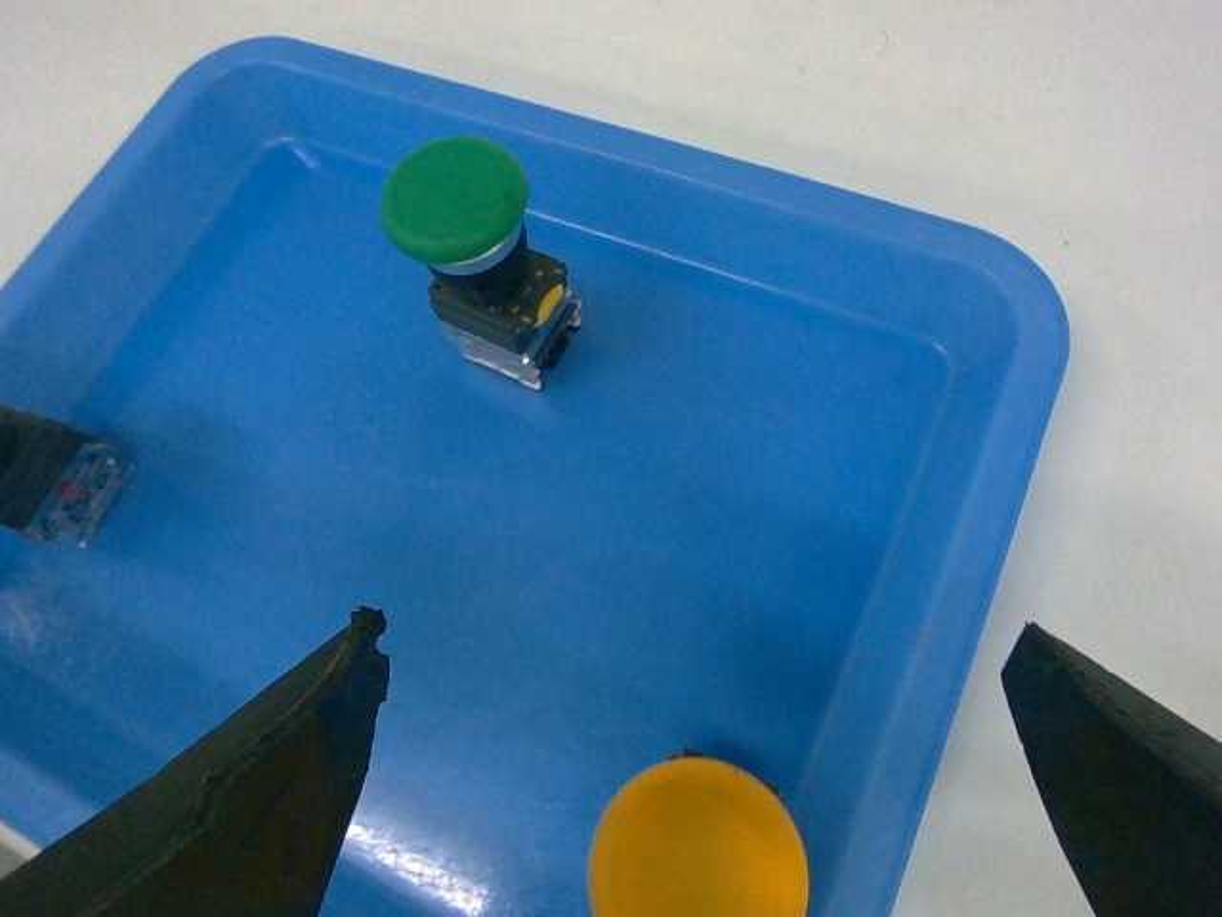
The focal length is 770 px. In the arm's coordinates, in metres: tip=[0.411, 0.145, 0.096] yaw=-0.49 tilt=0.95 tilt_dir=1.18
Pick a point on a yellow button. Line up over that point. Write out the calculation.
Yellow button: pixel (694, 841)
Spot straight below the gripper: (723, 740)
Offset right in the image ≈ -0.004 m
Offset up in the image ≈ -0.024 m
Image right, in the arm's axes = (cos(yaw), sin(yaw)) = (cos(-0.49), sin(-0.49)) = (0.882, -0.471)
Image up, in the arm's axes = (-sin(yaw), cos(yaw)) = (0.471, 0.882)
Move = offset right × image right + offset up × image up = -0.004 × (0.882, -0.471) + (-0.024) × (0.471, 0.882) = (-0.015, -0.019) m
Target = tip + move = (0.411, 0.145) + (-0.015, -0.019) = (0.396, 0.126) m
Length of the move = √((-0.015)² + (-0.019)²) = 0.024 m
Lined up to begin with (within 0.02 m)? 0.024 ≥ 0.02, so no
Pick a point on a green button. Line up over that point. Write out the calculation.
Green button: pixel (455, 195)
Spot straight below the gripper: (723, 740)
Offset right in the image ≈ -0.061 m
Offset up in the image ≈ 0.124 m
Image right, in the arm's axes = (cos(yaw), sin(yaw)) = (cos(-0.49), sin(-0.49)) = (0.882, -0.471)
Image up, in the arm's axes = (-sin(yaw), cos(yaw)) = (0.471, 0.882)
Move = offset right × image right + offset up × image up = -0.061 × (0.882, -0.471) + 0.124 × (0.471, 0.882) = (0.005, 0.138) m
Target = tip + move = (0.411, 0.145) + (0.005, 0.138) = (0.416, 0.283) m
Length of the move = √(0.005² + 0.138²) = 0.138 m
Lined up to begin with (within 0.02 m)? 0.138 ≥ 0.02, so no
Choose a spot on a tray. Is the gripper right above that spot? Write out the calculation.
Tray: pixel (722, 543)
Spot straight below the gripper: (723, 740)
Offset right in the image ≈ 0.002 m
Offset up in the image ≈ 0.056 m
Image right, in the arm's axes = (cos(yaw), sin(yaw)) = (cos(-0.49), sin(-0.49)) = (0.882, -0.471)
Image up, in the arm's axes = (-sin(yaw), cos(yaw)) = (0.471, 0.882)
Move = offset right × image right + offset up × image up = 0.002 × (0.882, -0.471) + 0.056 × (0.471, 0.882) = (0.028, 0.048) m
Target = tip + move = (0.411, 0.145) + (0.028, 0.048) = (0.439, 0.193) m
Length of the move = √(0.028² + 0.048²) = 0.056 m
Lined up (within 0.02 m)? 0.056 ≥ 0.02, so no
